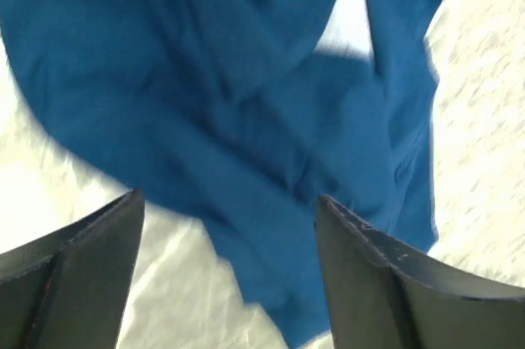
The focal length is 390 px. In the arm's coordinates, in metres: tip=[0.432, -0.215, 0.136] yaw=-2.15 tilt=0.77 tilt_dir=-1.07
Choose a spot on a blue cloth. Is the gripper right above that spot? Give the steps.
Blue cloth: at (160, 34)
Spot straight below the gripper: (168, 152)
Gap right in the picture ≈ -0.001 m
Gap up in the picture ≈ 0.070 m
Picture right, in the arm's axes = (cos(yaw), sin(yaw)) = (cos(-2.15), sin(-2.15)) = (-0.547, -0.837)
Picture up, in the arm's axes = (-sin(yaw), cos(yaw)) = (0.837, -0.547)
Move = gap right × picture right + gap up × picture up = -0.001 × (-0.547, -0.837) + 0.070 × (0.837, -0.547) = (0.059, -0.037) m
New position = tip + move = (0.432, -0.215) + (0.059, -0.037) = (0.491, -0.252) m
Distance to move = √(0.059² + (-0.037)²) = 0.070 m
Lined up (within 0.02 m)? 0.070 ≥ 0.02, so no
